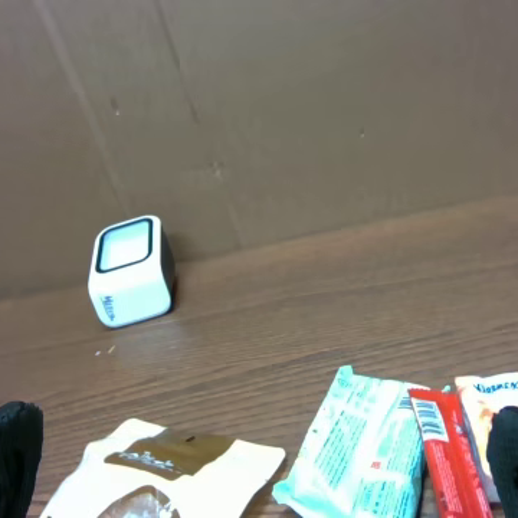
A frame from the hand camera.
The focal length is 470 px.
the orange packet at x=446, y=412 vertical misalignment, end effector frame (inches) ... 5.4 down
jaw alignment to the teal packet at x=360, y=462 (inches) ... 2.1 right, 5.9 down
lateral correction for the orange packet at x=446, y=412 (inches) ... 4.3 right
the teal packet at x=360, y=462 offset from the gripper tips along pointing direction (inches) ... 4.9
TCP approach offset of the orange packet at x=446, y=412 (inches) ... 6.0
